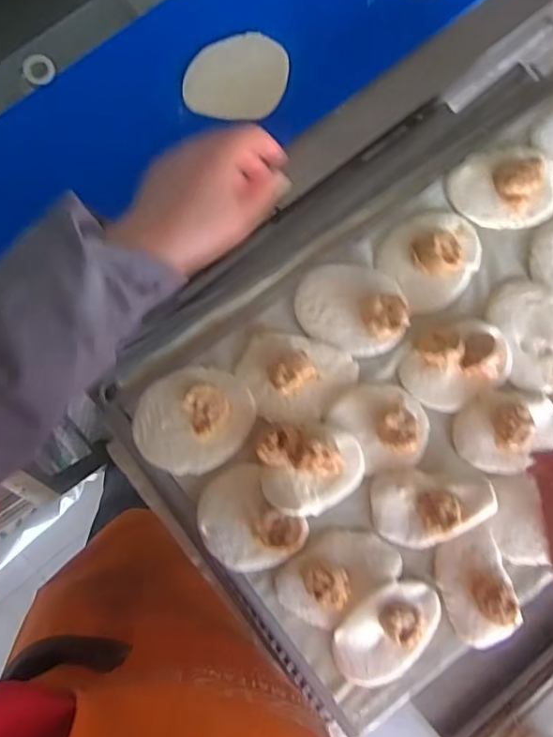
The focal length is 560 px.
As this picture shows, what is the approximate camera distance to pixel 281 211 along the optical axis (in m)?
0.629

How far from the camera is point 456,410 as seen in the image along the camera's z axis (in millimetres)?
542

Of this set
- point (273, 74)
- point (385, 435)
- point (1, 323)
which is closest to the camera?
point (1, 323)

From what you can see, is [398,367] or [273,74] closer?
[398,367]

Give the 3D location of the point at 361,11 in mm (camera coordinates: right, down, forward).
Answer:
(95, -401, 625)

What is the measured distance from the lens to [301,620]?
525 millimetres

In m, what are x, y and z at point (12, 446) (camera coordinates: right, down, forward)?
(-0.162, 0.048, 0.342)

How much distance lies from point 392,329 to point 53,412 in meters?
0.306

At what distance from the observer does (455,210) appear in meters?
0.548

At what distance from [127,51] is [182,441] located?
42.9 centimetres

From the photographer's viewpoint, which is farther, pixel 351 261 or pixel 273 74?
pixel 273 74

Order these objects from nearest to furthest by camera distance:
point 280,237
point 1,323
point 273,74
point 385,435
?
1. point 1,323
2. point 385,435
3. point 273,74
4. point 280,237

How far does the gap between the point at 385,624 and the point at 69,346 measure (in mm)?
378

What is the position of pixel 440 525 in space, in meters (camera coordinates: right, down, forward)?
(0.153, 0.147, 0.518)

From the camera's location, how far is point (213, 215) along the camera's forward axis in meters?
0.393

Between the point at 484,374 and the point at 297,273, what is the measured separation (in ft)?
0.667

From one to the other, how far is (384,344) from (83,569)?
438mm

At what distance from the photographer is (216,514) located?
20.46 inches

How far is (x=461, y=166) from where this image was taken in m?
0.550

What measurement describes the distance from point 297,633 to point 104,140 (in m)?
0.570

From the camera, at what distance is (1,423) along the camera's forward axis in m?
0.334

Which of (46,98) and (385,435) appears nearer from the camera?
(385,435)

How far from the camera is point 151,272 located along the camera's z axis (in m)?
0.371
